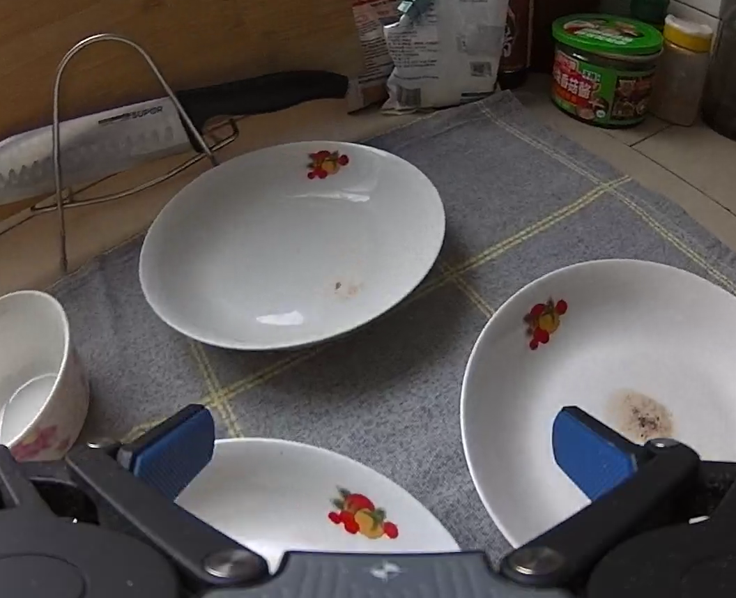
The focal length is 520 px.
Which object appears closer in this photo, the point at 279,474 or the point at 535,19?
the point at 279,474

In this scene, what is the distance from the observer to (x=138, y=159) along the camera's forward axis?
0.337 m

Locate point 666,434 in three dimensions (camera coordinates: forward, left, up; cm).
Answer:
(21.4, -14.3, -6.6)

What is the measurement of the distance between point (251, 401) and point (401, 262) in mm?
112

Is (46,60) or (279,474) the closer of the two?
(279,474)

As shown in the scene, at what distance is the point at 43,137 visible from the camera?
0.292m

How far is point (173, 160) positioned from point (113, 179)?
56 mm

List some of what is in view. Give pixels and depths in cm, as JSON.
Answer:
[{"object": "knife", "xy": [147, 136], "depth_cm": 32.9}, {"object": "flowered bowl", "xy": [8, 376], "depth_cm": 25.7}]

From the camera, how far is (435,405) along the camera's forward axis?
0.247 meters

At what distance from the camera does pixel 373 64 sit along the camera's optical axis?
1.411ft

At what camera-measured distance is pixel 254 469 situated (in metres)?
0.205

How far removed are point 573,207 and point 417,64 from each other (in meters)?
0.183

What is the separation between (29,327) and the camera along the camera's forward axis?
25.4 centimetres

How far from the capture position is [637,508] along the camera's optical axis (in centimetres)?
7.0

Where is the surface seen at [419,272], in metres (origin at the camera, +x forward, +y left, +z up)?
(0.265, -0.026, 0.013)

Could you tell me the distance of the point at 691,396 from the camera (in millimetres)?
224

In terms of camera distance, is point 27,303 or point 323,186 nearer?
point 27,303

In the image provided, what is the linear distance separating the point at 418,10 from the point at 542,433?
343 millimetres
